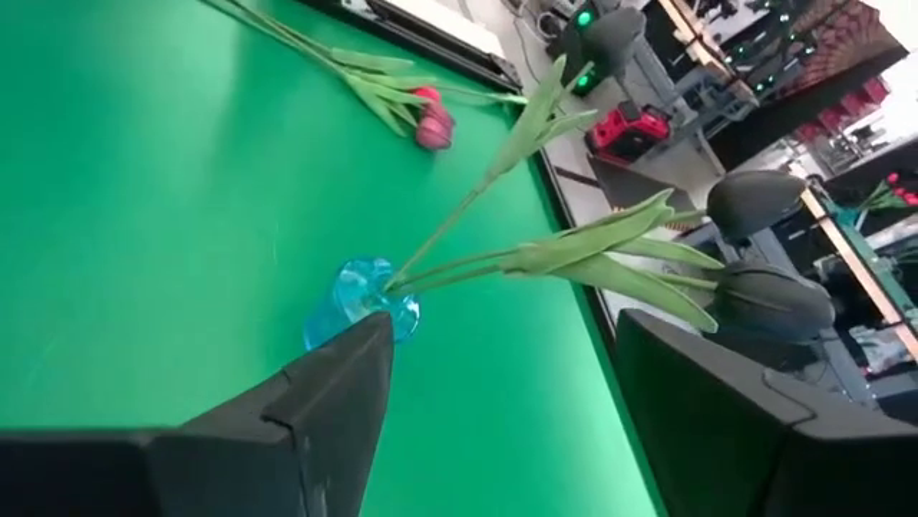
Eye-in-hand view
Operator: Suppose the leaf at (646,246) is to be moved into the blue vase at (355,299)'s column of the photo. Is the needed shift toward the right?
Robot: No
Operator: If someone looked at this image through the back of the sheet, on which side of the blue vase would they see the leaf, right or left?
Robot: Left
